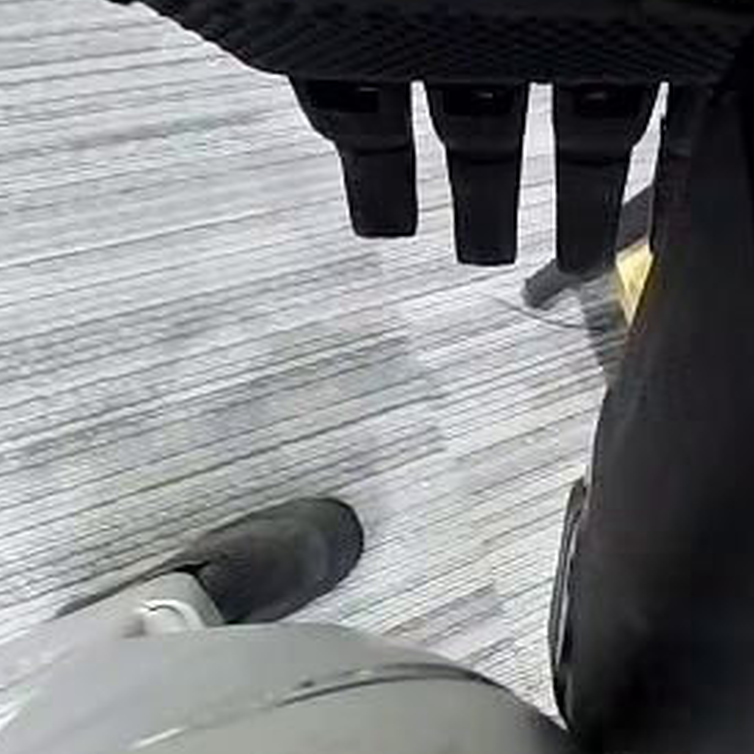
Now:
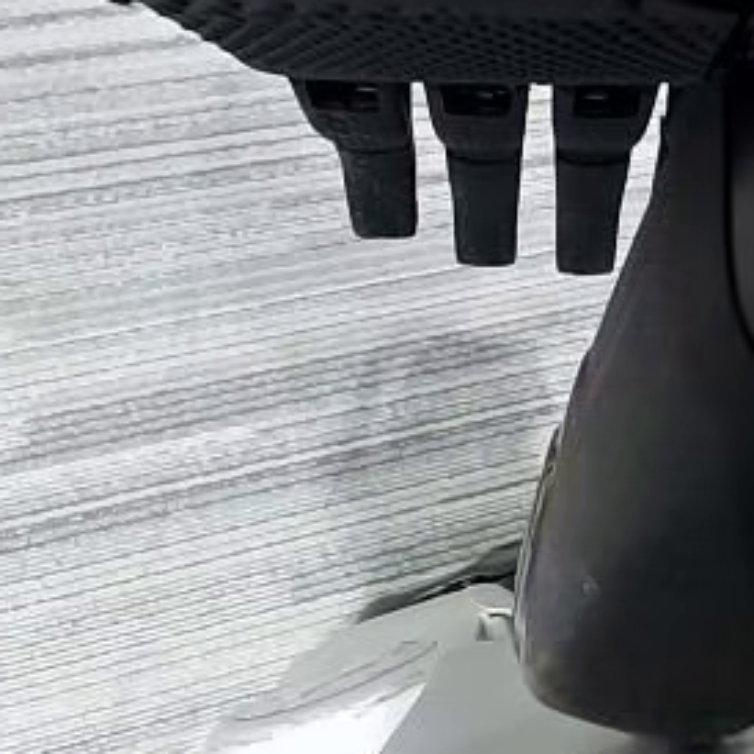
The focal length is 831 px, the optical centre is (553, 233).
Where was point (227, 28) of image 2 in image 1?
on the gripper
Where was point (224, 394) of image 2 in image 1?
out of view
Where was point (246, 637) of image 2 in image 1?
out of view
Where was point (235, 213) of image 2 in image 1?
out of view
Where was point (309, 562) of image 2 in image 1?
out of view
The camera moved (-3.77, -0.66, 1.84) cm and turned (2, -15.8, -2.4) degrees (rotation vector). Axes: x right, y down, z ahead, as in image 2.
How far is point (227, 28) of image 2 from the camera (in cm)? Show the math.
In image 1: it moves with the camera, so can't triangulate
Depth by eye ~ 7.8 cm
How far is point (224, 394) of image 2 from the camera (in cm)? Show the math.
In image 1: out of view, so can't triangulate
Depth by eye ~ 52.1 cm
